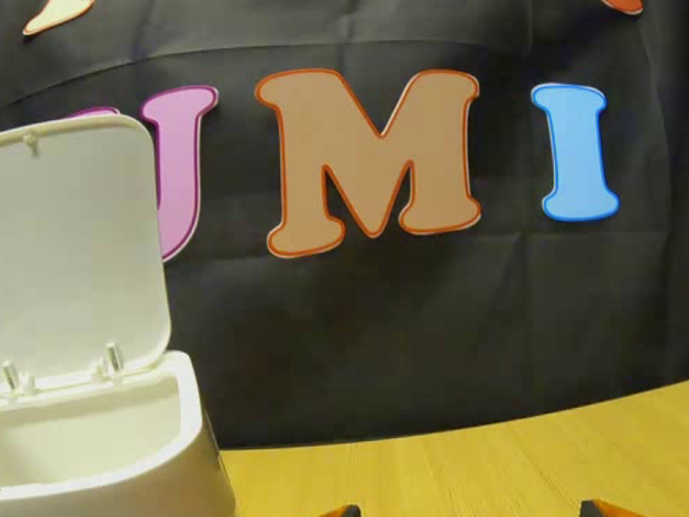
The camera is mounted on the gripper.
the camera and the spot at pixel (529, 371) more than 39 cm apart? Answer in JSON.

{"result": true}

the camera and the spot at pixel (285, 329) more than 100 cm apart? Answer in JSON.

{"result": false}

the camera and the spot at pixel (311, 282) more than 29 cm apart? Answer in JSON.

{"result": true}

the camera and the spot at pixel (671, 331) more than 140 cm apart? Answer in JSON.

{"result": false}

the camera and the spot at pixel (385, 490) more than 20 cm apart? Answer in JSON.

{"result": true}

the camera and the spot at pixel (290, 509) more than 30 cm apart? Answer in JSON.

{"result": true}

